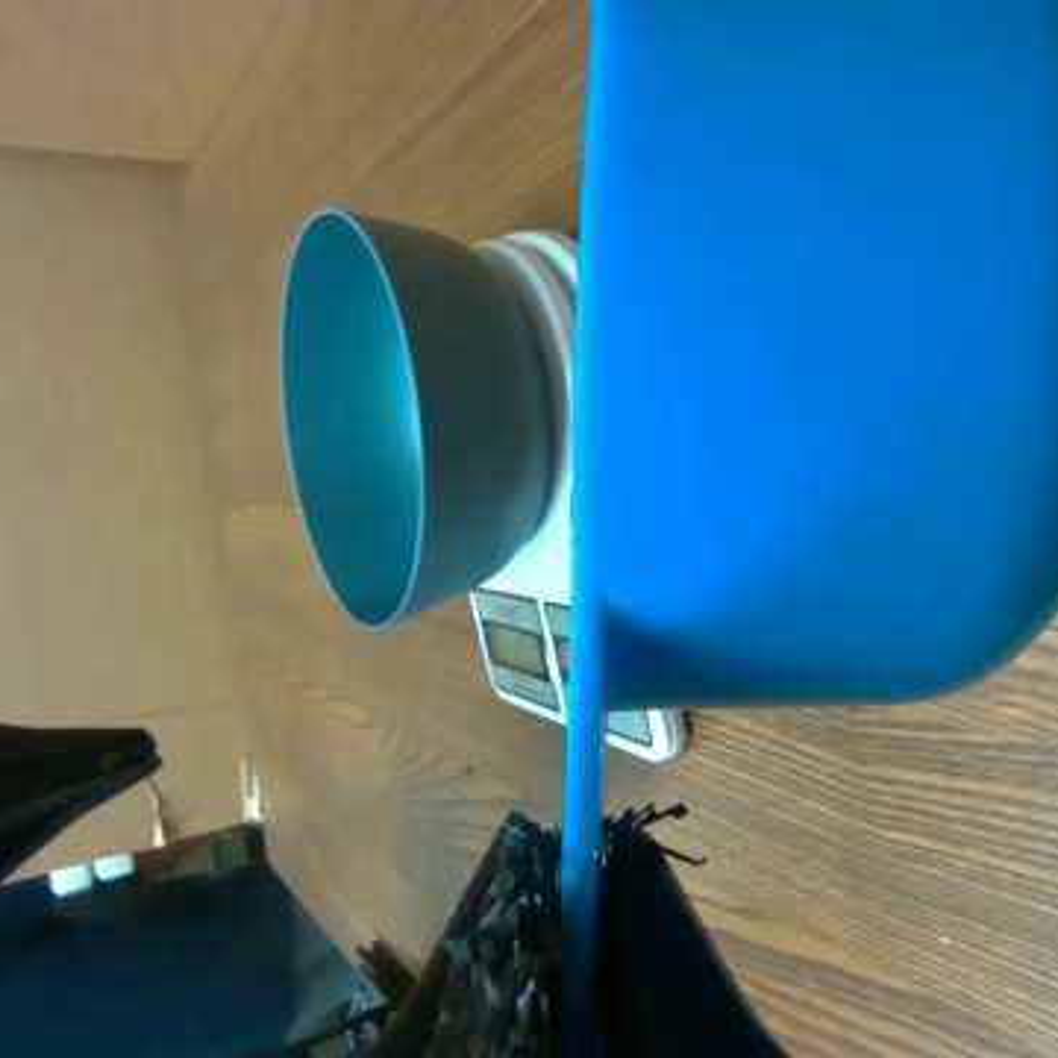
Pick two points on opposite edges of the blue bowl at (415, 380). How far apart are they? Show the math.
Physical size ~ 13.7 cm
Edge pixels: (398, 223), (436, 603)
Size in pixels = sqrt((436 - 398)**2 + (603 - 223)**2) = 382 px
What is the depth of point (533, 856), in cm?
8.1
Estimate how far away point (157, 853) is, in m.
1.10
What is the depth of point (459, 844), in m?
0.60
